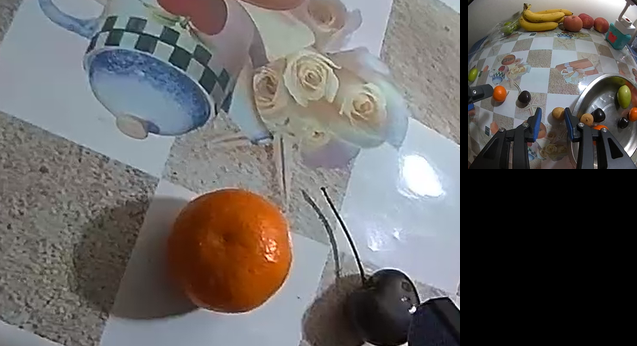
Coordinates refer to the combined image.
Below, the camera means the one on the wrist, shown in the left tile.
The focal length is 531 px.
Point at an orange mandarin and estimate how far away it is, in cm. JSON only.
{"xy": [229, 250], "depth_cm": 14.4}
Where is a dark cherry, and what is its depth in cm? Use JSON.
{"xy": [384, 306], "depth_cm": 16.7}
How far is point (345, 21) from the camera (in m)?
0.205
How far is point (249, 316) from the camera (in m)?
0.173
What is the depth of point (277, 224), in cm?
15.1
